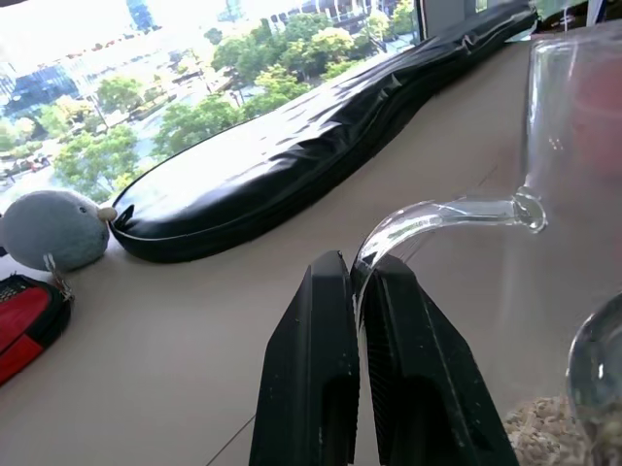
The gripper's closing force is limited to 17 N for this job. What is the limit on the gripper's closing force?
17 N

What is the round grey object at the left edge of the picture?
It looks like a small grey plush toy.

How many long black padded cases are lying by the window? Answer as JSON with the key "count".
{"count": 1}

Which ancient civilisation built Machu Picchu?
Machu Picchu was built by the Inca.

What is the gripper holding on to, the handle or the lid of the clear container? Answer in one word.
Handle

Check whether the distance from the camera to the oatmeal at (545, 428) is below 170 millimetres. Reply YES or NO.
YES

